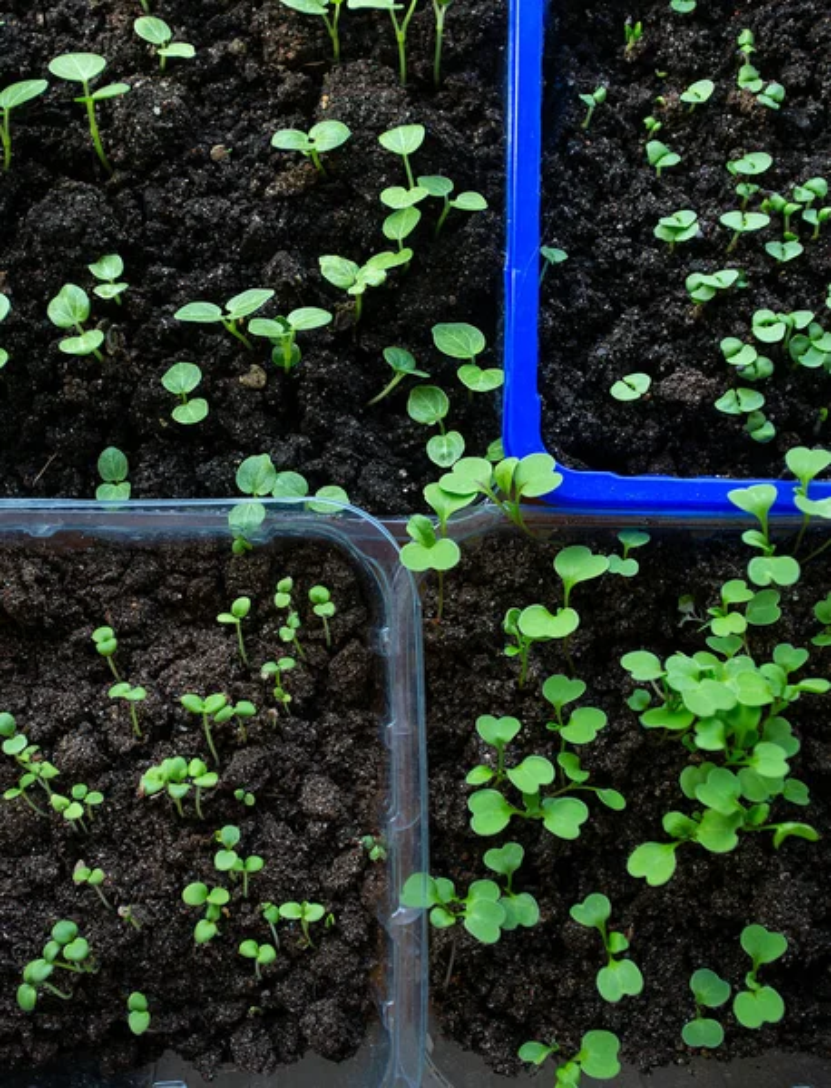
- the sprout at (89, 98) depth estimate: 37 cm
